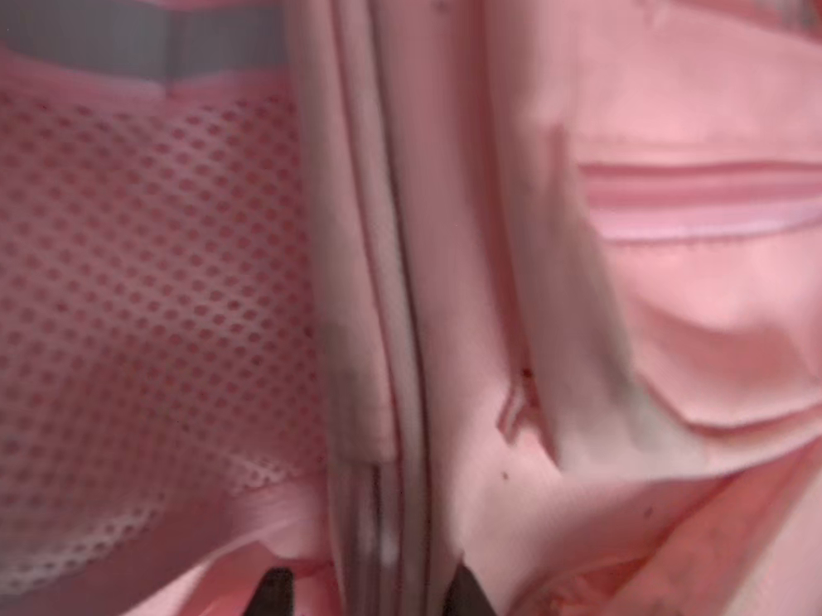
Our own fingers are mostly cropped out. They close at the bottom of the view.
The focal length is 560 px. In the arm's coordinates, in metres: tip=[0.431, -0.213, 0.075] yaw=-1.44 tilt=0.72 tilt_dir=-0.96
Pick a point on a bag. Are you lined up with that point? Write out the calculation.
Bag: at (198, 358)
Going straight down, the gripper lands at: (358, 600)
Offset right in the image ≈ -0.015 m
Offset up in the image ≈ 0.035 m
Image right, in the arm's axes = (cos(yaw), sin(yaw)) = (cos(-1.44), sin(-1.44)) = (0.130, -0.991)
Image up, in the arm's axes = (-sin(yaw), cos(yaw)) = (0.991, 0.130)
Move = offset right * image right + offset up * image up = -0.015 * (0.130, -0.991) + 0.035 * (0.991, 0.130) = (0.033, 0.019) m
Target = tip + move = (0.431, -0.213) + (0.033, 0.019) = (0.464, -0.194) m
Distance to move = sqrt(0.033^2 + 0.019^2) = 0.038 m
Lined up (within 0.02 m)? 0.038 >= 0.02, so no
